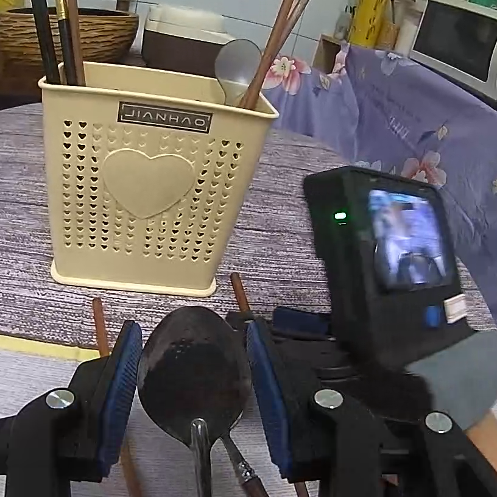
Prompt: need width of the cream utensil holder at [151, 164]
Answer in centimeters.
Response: 12.7 cm

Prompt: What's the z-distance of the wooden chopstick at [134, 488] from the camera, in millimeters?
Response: 164 mm

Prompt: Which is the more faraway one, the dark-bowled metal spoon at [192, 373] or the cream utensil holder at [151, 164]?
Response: the cream utensil holder

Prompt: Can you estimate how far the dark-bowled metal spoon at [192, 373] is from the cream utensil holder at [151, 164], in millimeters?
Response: 141 mm

